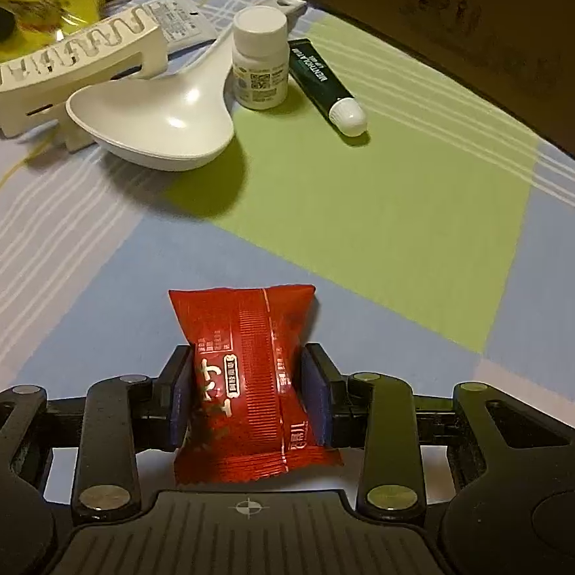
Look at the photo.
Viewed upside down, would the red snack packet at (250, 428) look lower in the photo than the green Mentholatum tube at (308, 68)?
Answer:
no
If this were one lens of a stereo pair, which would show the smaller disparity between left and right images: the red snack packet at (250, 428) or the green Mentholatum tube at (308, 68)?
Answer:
the green Mentholatum tube
